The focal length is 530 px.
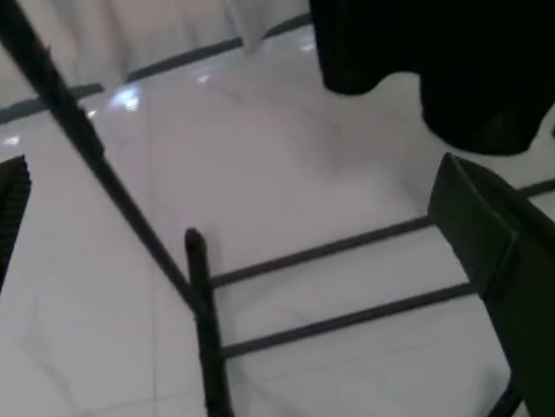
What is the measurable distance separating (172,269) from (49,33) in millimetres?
859

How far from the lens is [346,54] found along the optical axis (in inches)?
27.50

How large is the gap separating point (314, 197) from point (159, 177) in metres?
0.367

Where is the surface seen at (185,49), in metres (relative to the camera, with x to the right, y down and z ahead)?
(-0.253, -0.434, 1.420)

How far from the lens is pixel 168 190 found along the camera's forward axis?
1174 millimetres

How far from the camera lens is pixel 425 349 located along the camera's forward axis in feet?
2.847

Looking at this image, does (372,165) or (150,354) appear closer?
(150,354)

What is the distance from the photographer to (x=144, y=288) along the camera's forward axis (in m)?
1.028

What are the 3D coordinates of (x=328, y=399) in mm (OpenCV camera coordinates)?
(74, 291, 846)

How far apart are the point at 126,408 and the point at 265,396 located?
23.9 cm

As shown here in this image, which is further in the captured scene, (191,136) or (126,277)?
(191,136)

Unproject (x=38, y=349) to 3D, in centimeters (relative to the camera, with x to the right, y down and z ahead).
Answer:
(-46.6, 27.6, 98.7)

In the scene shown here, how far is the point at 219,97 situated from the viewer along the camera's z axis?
4.379 feet

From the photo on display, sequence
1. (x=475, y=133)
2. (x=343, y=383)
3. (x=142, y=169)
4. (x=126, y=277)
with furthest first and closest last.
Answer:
(x=142, y=169) → (x=126, y=277) → (x=343, y=383) → (x=475, y=133)

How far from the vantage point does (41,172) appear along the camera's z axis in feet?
4.216

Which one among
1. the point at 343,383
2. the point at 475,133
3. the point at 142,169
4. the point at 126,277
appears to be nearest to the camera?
the point at 475,133

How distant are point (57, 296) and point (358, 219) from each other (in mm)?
621

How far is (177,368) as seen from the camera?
0.915 m

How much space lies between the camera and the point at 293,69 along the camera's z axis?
1.344 metres

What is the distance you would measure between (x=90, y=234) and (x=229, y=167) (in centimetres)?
34.3

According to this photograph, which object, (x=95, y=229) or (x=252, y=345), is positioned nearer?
(x=252, y=345)

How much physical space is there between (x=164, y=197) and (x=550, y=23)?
840 millimetres

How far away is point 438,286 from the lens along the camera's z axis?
92.6cm
